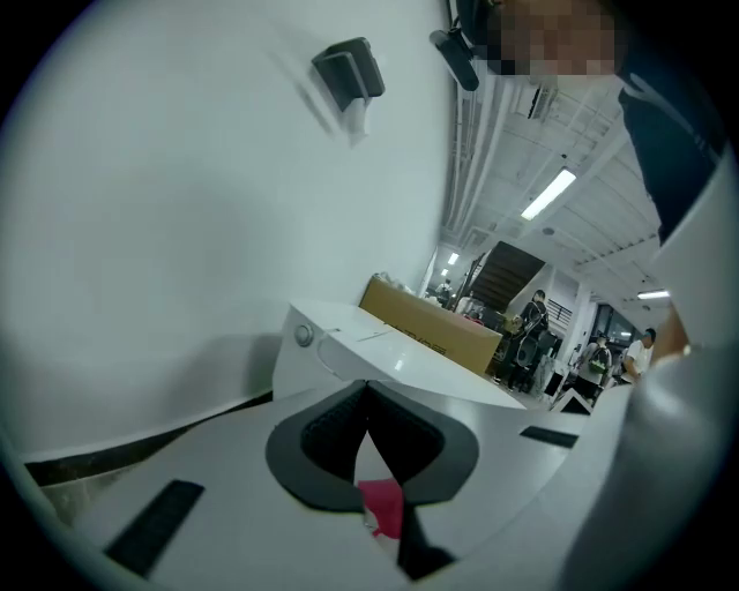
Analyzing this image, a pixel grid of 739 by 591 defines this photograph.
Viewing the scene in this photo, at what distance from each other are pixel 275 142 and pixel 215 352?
474mm

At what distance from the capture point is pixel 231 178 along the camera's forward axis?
225 mm

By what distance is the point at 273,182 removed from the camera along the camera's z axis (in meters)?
0.299

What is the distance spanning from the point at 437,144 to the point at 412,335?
1.461m

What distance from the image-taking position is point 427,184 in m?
1.287

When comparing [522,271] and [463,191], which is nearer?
[463,191]

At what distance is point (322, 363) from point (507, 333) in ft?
10.653

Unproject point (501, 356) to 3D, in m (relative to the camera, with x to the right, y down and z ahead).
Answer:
(2.258, 1.019, 2.398)

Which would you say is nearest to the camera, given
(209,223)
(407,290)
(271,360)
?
(209,223)

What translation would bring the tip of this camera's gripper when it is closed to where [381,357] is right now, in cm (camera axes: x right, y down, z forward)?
(2.0, 6.0, 19.7)

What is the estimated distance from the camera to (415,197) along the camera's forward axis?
1.134 metres

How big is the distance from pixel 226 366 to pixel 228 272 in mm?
251

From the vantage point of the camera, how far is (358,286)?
910 mm

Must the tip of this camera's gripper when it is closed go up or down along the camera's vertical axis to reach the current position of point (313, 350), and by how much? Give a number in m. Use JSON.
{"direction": "down", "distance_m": 0.050}

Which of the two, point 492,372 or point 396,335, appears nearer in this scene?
point 396,335

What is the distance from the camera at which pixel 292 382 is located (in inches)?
13.32

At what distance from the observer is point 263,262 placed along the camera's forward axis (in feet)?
1.209

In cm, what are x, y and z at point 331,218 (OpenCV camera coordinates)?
(-10.6, -23.8, 51.2)

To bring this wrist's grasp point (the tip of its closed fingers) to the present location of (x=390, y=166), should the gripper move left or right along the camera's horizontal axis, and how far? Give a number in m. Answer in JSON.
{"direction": "right", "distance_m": 0.101}

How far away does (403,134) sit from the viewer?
62.6 centimetres

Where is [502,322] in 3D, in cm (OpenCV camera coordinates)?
(243.4, 49.1, 263.2)

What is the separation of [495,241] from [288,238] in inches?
160.06

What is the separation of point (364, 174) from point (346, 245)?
0.265m

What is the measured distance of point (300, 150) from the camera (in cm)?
31.0

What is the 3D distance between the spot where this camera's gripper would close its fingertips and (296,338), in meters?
0.265

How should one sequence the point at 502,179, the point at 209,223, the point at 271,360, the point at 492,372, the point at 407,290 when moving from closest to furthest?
the point at 209,223, the point at 271,360, the point at 407,290, the point at 502,179, the point at 492,372

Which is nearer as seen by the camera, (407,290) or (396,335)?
(396,335)
